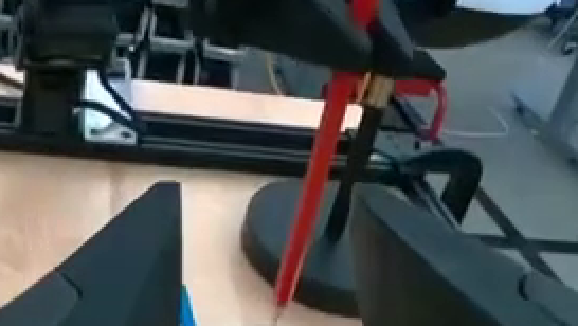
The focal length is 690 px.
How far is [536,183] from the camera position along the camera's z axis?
112.87 inches

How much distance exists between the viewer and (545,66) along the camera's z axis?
4115mm

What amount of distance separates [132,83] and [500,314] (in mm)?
742

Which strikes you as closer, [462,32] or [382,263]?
[382,263]

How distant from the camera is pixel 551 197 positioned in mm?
2789

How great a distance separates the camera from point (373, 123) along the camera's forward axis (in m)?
0.54

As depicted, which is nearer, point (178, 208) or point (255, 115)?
point (178, 208)

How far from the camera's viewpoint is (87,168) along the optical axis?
62.4 cm

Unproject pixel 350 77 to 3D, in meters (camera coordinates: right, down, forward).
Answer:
(0.019, -0.028, 0.222)

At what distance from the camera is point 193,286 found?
1.733 ft

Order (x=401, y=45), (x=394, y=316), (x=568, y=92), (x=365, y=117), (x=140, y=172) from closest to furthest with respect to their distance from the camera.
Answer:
(x=394, y=316)
(x=401, y=45)
(x=365, y=117)
(x=140, y=172)
(x=568, y=92)

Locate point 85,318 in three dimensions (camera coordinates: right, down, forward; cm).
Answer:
(-1.9, 1.4, 6.3)

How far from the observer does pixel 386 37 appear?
21.4 cm

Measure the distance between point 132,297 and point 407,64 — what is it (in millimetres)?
160

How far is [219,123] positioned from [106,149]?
130 mm

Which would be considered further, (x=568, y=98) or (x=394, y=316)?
(x=568, y=98)

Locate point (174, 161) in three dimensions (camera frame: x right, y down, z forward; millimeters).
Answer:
(-112, -1, 662)

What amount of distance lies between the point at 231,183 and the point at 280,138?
0.09 meters

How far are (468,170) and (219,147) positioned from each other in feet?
0.88

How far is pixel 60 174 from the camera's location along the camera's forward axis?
1.974 feet

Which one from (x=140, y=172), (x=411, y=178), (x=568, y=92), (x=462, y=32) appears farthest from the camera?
(x=568, y=92)

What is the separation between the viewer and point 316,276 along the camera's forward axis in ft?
1.77

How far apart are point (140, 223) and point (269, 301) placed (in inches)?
18.19
